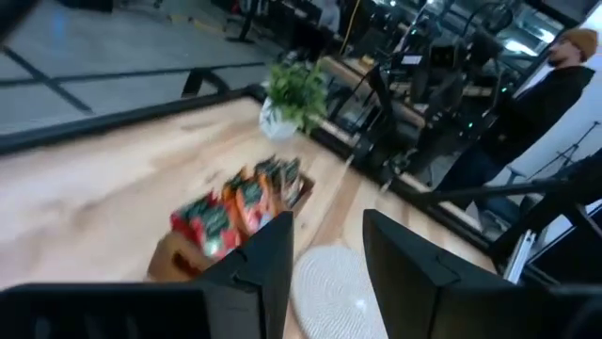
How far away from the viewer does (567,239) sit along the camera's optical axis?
180.0cm

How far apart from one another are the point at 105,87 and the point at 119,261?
85.16 inches

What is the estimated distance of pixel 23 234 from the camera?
0.271 meters

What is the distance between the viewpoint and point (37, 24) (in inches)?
86.64

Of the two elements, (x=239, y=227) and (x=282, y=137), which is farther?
(x=282, y=137)

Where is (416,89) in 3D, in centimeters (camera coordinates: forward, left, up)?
(54.2, -20.2, 14.7)

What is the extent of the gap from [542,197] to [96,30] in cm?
327.6

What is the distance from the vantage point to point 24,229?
10.83 inches

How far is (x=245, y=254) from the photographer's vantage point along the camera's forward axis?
0.235 feet

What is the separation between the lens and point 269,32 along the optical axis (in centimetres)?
438.0

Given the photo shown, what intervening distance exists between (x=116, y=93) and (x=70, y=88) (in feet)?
0.824

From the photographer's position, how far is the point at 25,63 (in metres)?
1.808

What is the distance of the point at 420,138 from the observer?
681 millimetres

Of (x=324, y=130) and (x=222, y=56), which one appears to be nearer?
(x=324, y=130)

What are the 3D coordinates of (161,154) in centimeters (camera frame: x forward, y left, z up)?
(44.8, 20.9, 2.6)

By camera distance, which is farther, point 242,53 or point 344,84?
point 242,53

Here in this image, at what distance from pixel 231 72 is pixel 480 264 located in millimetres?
3200
